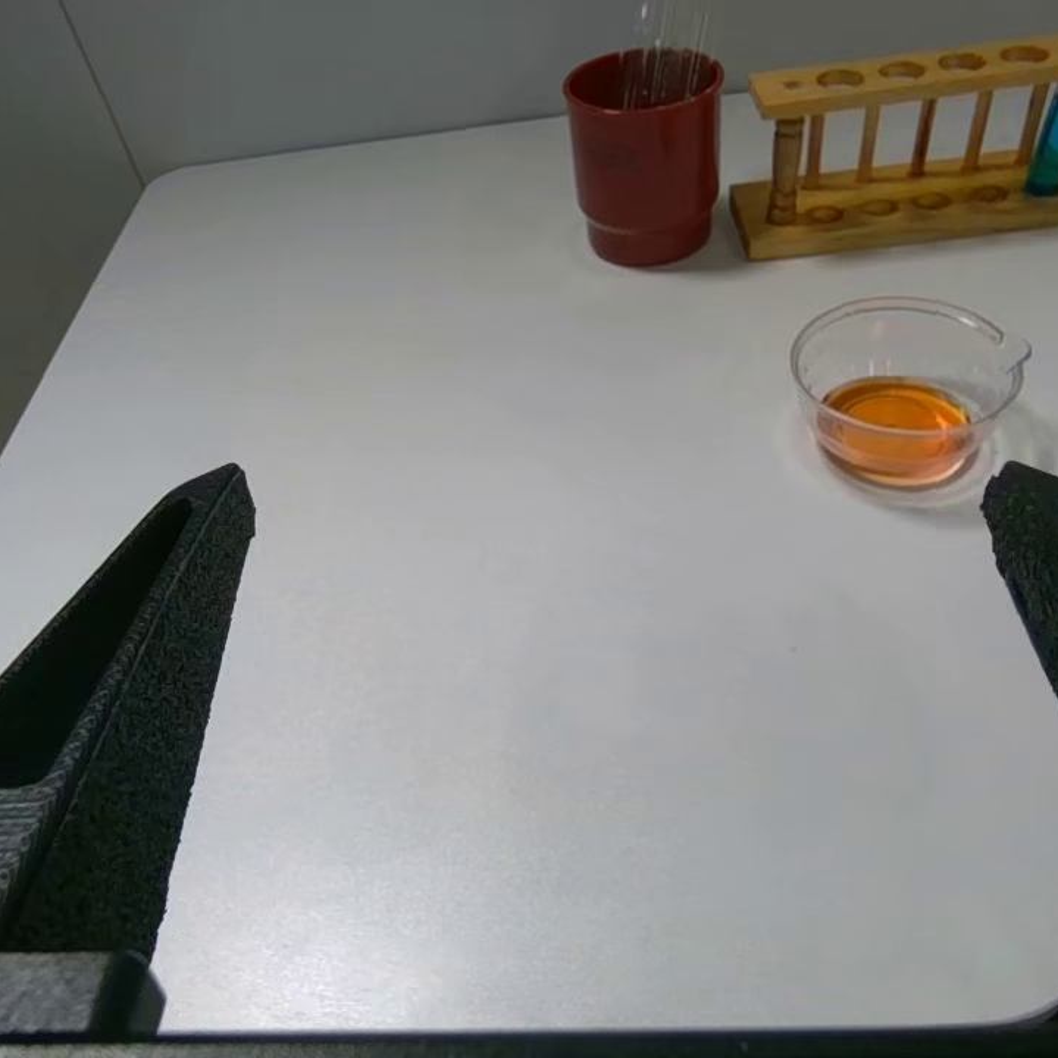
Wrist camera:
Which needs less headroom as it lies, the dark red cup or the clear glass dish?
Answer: clear glass dish
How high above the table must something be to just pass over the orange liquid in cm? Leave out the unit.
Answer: 3.0
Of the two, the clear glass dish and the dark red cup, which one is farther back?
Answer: dark red cup
